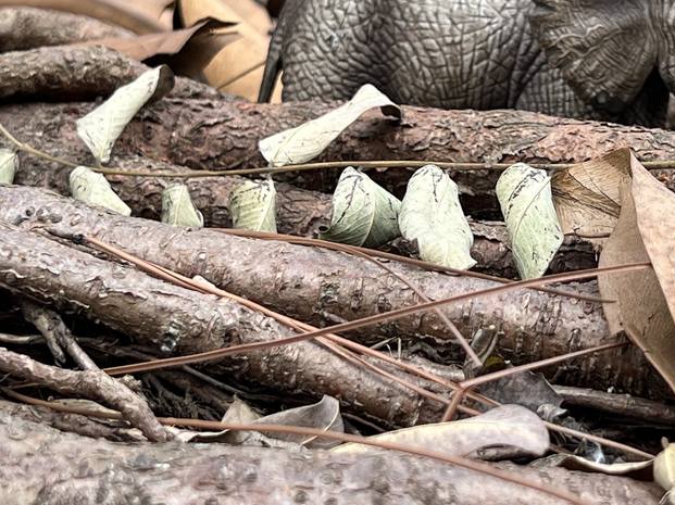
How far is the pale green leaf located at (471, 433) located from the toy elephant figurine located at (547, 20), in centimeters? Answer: 16.1cm
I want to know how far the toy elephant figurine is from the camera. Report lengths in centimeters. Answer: 42.8cm
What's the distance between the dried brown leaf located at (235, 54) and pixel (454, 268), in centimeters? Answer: 19.1cm
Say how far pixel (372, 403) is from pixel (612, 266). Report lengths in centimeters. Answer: 5.0cm
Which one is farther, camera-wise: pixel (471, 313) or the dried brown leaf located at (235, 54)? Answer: The dried brown leaf located at (235, 54)
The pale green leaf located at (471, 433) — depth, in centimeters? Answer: 29.3cm
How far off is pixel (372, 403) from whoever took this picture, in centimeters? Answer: 31.3cm
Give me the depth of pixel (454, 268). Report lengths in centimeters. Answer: 32.6cm
